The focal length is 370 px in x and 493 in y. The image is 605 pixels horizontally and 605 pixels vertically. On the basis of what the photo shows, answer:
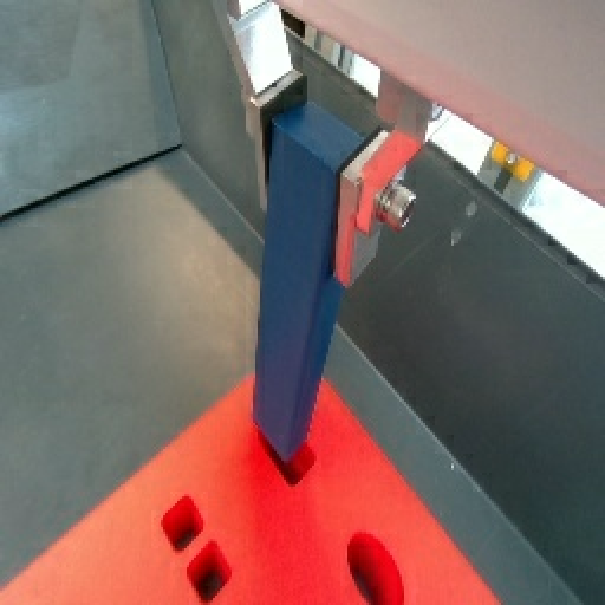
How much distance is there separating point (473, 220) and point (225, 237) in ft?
0.792

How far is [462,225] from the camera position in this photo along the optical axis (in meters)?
0.276

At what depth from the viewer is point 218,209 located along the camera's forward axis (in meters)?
0.416

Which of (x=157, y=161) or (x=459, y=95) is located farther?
(x=157, y=161)

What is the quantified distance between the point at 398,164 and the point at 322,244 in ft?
0.114

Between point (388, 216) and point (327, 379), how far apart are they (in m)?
0.228

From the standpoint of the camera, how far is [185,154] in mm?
456

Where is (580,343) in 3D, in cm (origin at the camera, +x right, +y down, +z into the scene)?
(18.9, 2.1, 24.3)

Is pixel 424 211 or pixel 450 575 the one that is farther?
pixel 424 211

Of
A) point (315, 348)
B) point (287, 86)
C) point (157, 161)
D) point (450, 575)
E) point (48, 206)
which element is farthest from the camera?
point (157, 161)

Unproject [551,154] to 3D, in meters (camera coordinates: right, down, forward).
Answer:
(0.044, -0.019, 0.062)

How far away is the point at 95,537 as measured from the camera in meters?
0.192

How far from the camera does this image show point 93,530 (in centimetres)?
19.4

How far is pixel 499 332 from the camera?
0.897 feet

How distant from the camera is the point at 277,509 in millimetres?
217

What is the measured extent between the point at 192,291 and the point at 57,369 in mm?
119

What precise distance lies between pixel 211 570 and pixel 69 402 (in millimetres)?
146

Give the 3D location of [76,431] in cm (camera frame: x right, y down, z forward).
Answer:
(-15.9, 7.0, 26.5)

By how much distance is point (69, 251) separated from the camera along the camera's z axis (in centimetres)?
34.6

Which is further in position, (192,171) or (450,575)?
(192,171)

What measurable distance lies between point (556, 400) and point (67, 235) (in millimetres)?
429

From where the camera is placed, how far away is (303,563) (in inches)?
8.06

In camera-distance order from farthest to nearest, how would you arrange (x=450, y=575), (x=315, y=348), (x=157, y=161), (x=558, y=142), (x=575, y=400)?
(x=157, y=161) > (x=575, y=400) > (x=450, y=575) > (x=315, y=348) > (x=558, y=142)
